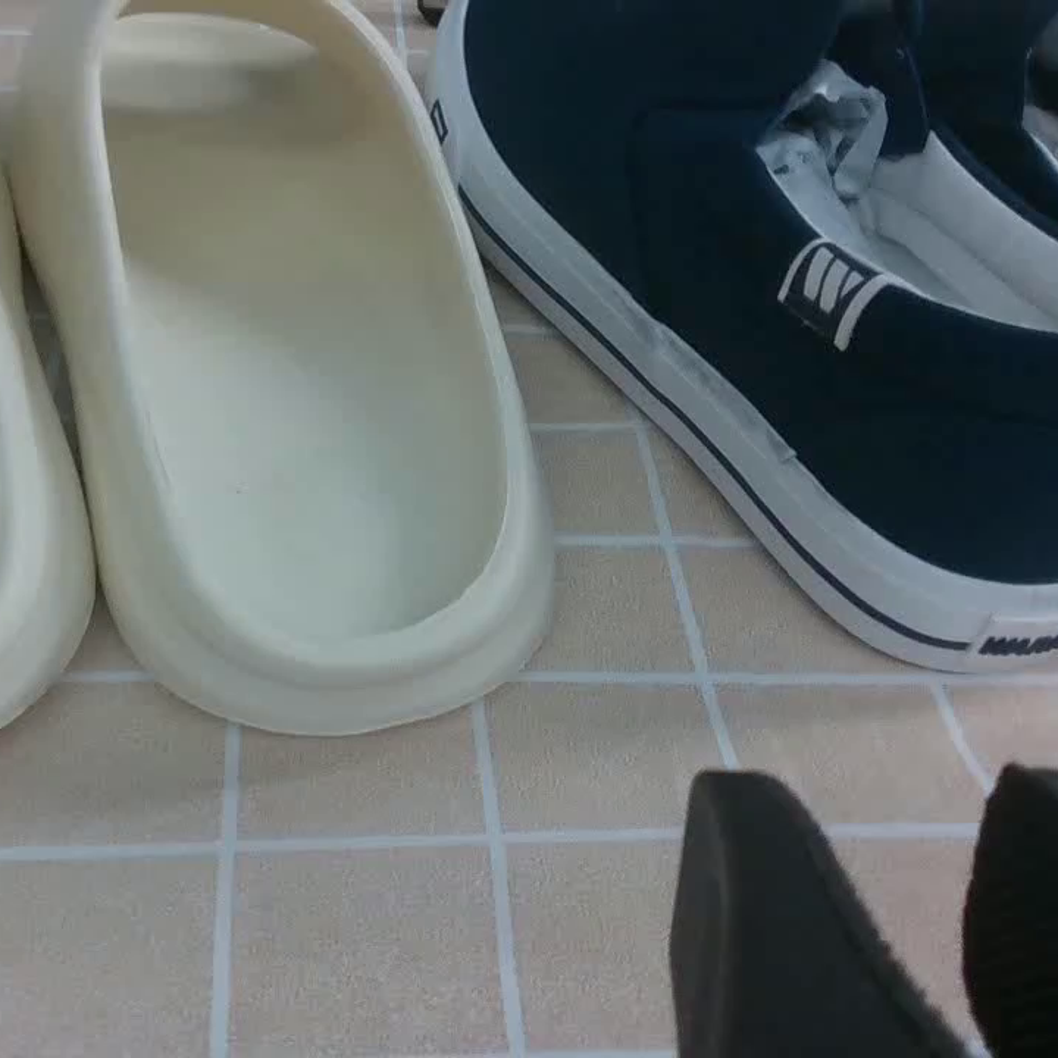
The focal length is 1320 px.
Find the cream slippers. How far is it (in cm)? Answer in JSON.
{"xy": [294, 440], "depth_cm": 38.9}
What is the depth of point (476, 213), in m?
0.468
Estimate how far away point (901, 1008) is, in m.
0.077
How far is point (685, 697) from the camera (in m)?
0.357
